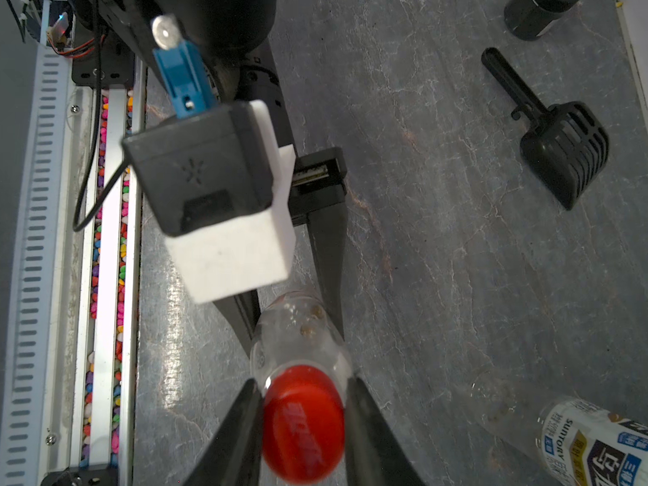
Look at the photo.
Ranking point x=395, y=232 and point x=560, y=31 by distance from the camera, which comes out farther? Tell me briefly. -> From the camera's viewpoint, the farther of point x=395, y=232 and point x=560, y=31 is point x=560, y=31.
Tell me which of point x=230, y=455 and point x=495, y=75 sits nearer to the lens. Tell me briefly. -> In the depth comparison of point x=230, y=455 and point x=495, y=75, the closer one is point x=230, y=455.
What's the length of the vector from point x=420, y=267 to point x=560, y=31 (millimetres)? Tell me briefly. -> Taking depth into account, point x=420, y=267 and point x=560, y=31 are 410 mm apart.
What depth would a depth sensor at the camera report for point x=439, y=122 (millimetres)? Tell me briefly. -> The distance between the lens and point x=439, y=122 is 399 mm.
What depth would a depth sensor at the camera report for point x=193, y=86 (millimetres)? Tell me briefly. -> The z-distance from the camera to point x=193, y=86 is 73 mm.
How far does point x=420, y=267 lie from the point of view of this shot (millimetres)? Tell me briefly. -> The depth of point x=420, y=267 is 367 mm.
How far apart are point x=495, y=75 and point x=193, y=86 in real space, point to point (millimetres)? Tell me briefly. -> Between point x=495, y=75 and point x=193, y=86, the distance is 463 mm.
